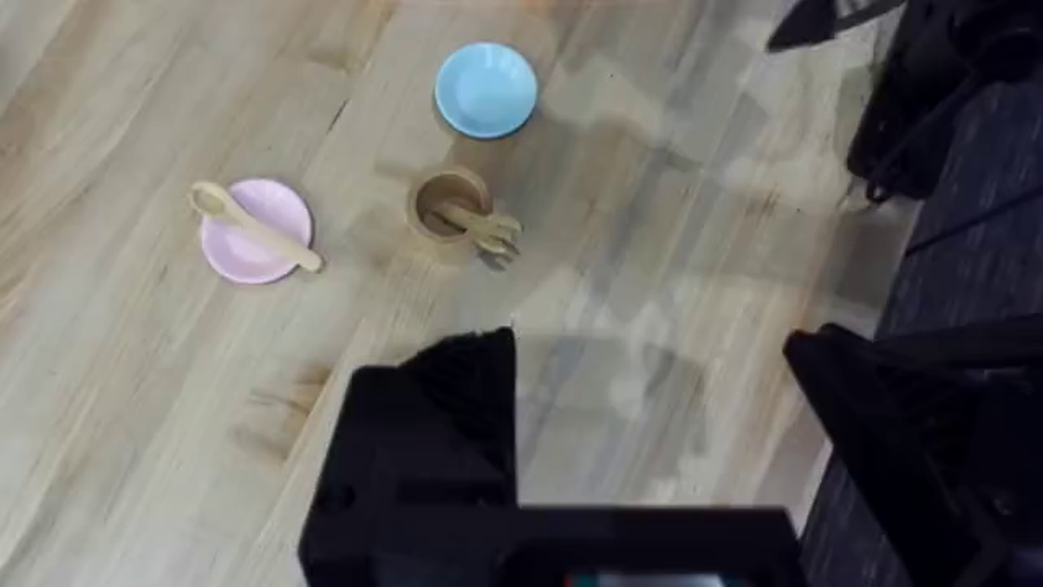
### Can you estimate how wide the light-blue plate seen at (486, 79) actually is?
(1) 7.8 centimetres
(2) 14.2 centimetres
(1)

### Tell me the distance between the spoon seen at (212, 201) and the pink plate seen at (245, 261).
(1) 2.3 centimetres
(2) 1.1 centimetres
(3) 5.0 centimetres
(3)

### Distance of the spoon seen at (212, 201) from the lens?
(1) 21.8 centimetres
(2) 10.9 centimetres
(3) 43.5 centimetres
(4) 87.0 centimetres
(3)

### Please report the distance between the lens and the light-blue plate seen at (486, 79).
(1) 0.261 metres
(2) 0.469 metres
(2)

